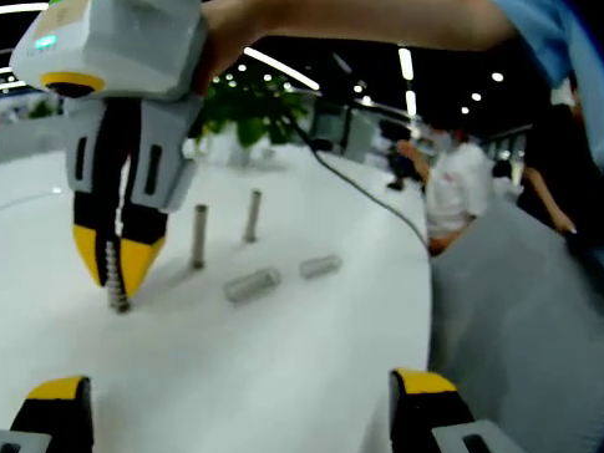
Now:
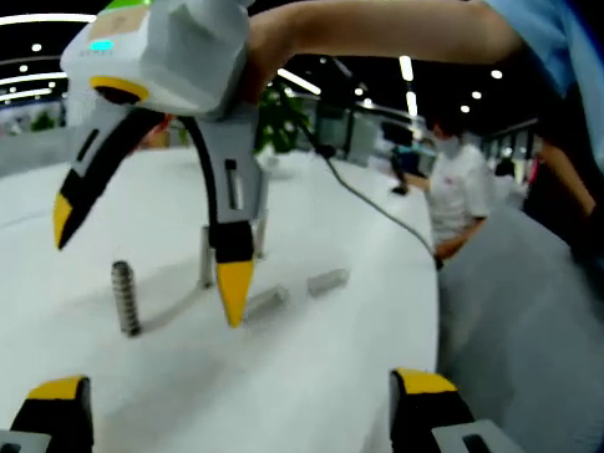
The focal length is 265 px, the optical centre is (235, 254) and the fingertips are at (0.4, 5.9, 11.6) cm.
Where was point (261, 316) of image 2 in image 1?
[252, 299]
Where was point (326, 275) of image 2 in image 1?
[320, 260]
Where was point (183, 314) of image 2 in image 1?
[173, 294]
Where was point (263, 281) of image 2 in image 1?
[255, 264]
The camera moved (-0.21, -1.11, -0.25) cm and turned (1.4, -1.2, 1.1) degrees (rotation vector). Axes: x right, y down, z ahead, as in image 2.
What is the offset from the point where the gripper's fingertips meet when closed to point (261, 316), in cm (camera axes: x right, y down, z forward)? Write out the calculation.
Match in image 1: (252, 299)
Lens distortion: too large to triangulate
Estimated depth ≈ 21.4 cm
Right of the camera = (x - centre x) * depth / focal length = (261 - 235) * 21.4 / 265 = 2.1 cm
Down from the camera = (y - centre y) * depth / focal length = (316 - 254) * 21.4 / 265 = 5.0 cm
From the fingertips = (right, down, depth) - fingertips = (2.1, 5.0, 21.4) - (0.4, 5.9, 11.6) = (1.7, -0.9, 9.8) cm
Would the fingertips close on that exact spot? no
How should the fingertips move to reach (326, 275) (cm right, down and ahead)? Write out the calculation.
Match in image 1: (320, 260)
Lens distortion: too large to triangulate
Estimated depth ≈ 25.9 cm
Right of the camera ≈ 9.3 cm
Down from the camera ≈ 2.1 cm
From the fingertips = (right, down, depth) - fingertips = (9.3, 2.1, 25.9) - (0.4, 5.9, 11.6) = (8.9, -3.8, 14.3) cm
Would the fingertips close on that exact spot? no
